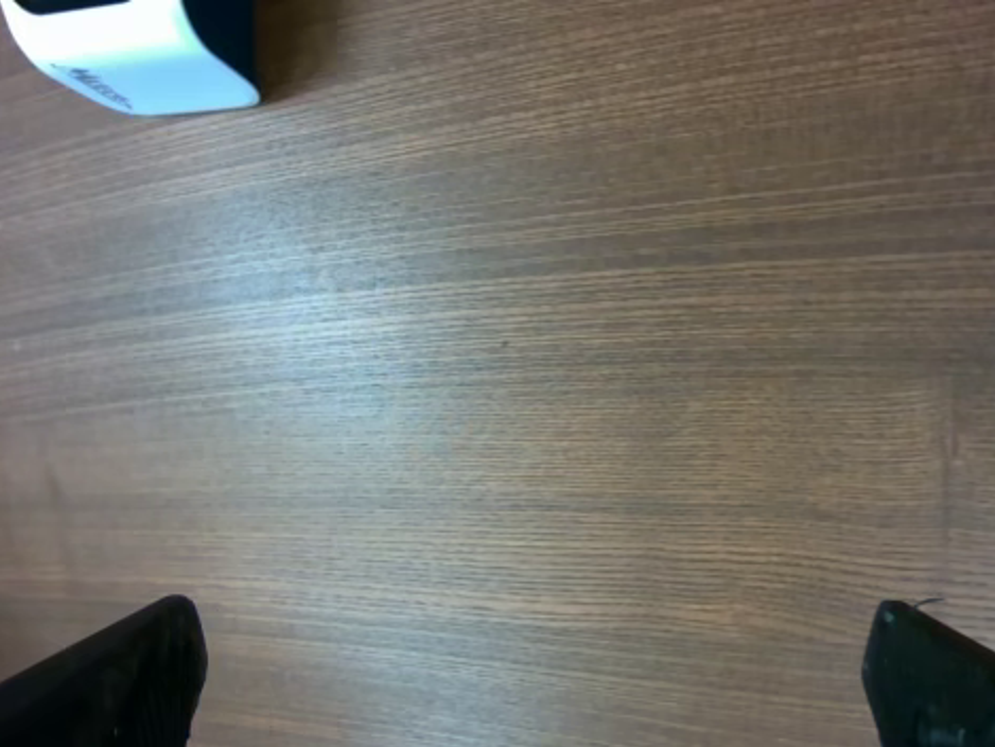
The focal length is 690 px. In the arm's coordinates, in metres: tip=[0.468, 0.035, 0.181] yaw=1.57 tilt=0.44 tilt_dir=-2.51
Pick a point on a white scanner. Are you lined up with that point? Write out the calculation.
White scanner: pixel (151, 56)
Where the gripper would land: (663, 431)
Offset right in the image ≈ -0.204 m
Offset up in the image ≈ 0.151 m
Image right, in the arm's axes = (cos(yaw), sin(yaw)) = (cos(1.57), sin(1.57)) = (0.001, 1.000)
Image up, in the arm's axes = (-sin(yaw), cos(yaw)) = (-1.000, 0.001)
Move = offset right · image right + offset up · image up = -0.204 · (0.001, 1.000) + 0.151 · (-1.000, 0.001) = (-0.151, -0.204) m
Goal = tip + move = (0.468, 0.035) + (-0.151, -0.204) = (0.317, -0.169) m
Length of the move = √((-0.151)² + (-0.204)²) = 0.254 m
Lined up (within 0.02 m)? 0.254 ≥ 0.02, so no
